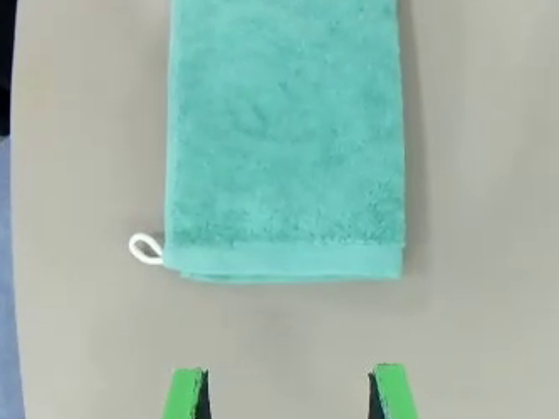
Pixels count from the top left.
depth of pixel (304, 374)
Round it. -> 0.40 meters
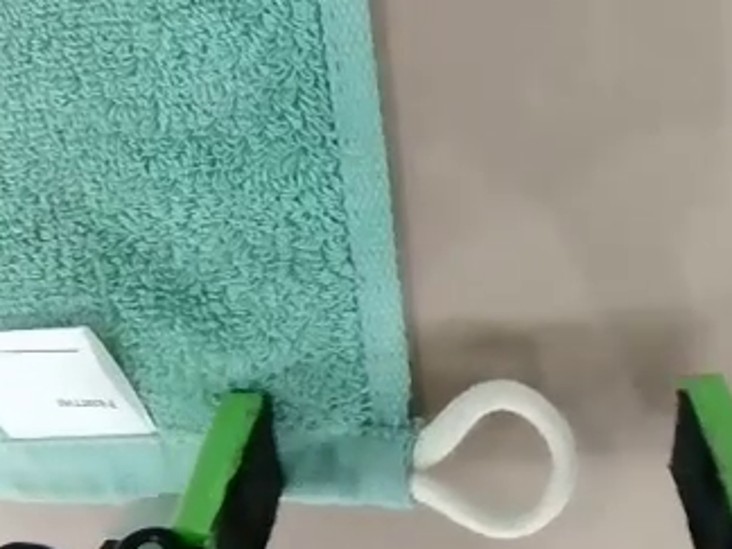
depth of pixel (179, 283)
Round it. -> 0.14 meters
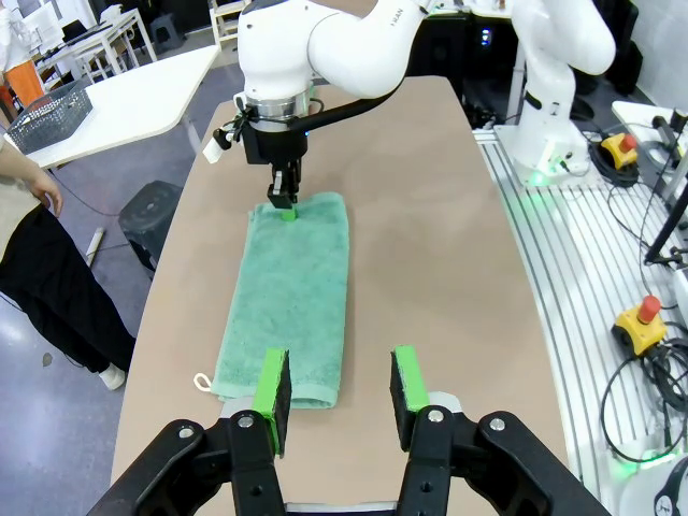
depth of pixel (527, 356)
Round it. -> 0.46 meters
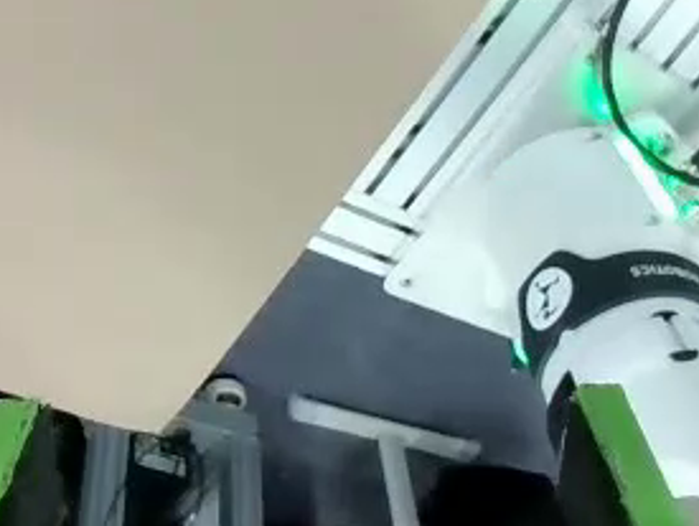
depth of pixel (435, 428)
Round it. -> 1.96 meters
